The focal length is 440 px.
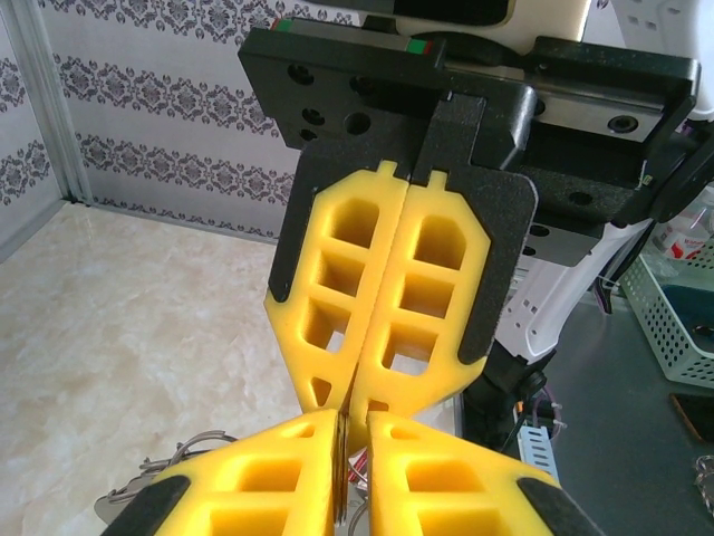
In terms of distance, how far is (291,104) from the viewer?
119 millimetres

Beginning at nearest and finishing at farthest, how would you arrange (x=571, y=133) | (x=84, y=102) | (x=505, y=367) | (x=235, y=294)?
(x=571, y=133), (x=505, y=367), (x=235, y=294), (x=84, y=102)

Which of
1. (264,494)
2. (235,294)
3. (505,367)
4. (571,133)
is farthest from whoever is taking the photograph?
(235,294)

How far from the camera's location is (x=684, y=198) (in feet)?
1.102

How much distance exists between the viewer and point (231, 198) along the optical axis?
0.833 meters

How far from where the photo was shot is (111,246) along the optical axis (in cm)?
73.2

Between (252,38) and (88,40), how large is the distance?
74.8 centimetres

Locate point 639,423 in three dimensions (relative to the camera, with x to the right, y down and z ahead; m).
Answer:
(0.416, 0.218, 0.621)

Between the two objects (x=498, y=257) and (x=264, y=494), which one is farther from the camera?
(x=498, y=257)

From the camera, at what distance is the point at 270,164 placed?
77.5 centimetres

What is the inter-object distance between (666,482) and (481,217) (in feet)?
2.189

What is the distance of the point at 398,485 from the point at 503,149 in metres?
0.067

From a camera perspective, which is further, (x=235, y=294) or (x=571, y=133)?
(x=235, y=294)

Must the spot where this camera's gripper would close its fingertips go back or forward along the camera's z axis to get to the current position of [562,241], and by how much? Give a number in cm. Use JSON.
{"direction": "forward", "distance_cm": 4.0}

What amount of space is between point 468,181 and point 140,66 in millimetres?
762

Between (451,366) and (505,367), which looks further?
(505,367)

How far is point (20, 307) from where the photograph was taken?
61.3 cm

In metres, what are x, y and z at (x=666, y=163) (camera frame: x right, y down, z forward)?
(0.239, -0.081, 0.327)

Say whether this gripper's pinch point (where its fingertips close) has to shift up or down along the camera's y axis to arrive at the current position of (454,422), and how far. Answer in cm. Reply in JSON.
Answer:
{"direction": "down", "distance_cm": 16.6}

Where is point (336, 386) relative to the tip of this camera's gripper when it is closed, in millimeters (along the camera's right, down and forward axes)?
(-4, -9, 3)

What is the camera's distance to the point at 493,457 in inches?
2.80

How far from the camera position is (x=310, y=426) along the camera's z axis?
8.3cm

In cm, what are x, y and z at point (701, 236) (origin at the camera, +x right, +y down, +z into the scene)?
(59.5, -6.0, 73.4)

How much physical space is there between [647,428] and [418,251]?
2.287ft

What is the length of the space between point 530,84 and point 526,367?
0.446 metres

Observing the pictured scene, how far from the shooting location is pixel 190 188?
83.0cm

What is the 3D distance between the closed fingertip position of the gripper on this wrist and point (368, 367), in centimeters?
1.4
